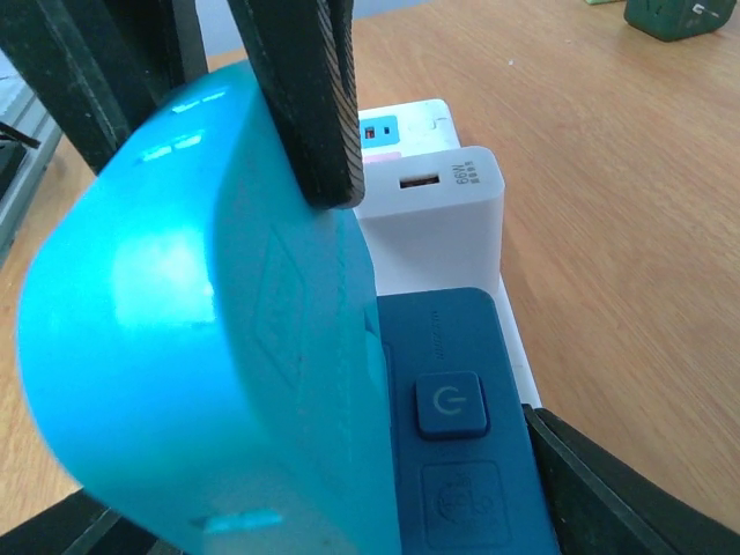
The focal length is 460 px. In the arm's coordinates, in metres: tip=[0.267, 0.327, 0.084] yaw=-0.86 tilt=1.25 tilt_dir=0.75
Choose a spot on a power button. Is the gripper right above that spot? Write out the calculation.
Power button: pixel (449, 405)
Going straight down, the gripper lands at: (369, 435)
Gap right in the picture ≈ 0.016 m
Gap up in the picture ≈ -0.003 m
Picture right, in the arm's axes = (cos(yaw), sin(yaw)) = (cos(-0.86), sin(-0.86)) = (0.652, -0.758)
Picture up, in the arm's axes = (-sin(yaw), cos(yaw)) = (0.758, 0.652)
Move = gap right * picture right + gap up * picture up = 0.016 * (0.652, -0.758) + (-0.003) * (0.758, 0.652) = (0.008, -0.014) m
Target = tip + move = (0.267, 0.327) + (0.008, -0.014) = (0.275, 0.313) m
Distance to move = sqrt(0.008^2 + (-0.014)^2) = 0.016 m
Lined up (within 0.02 m)? 0.016 < 0.02, so yes
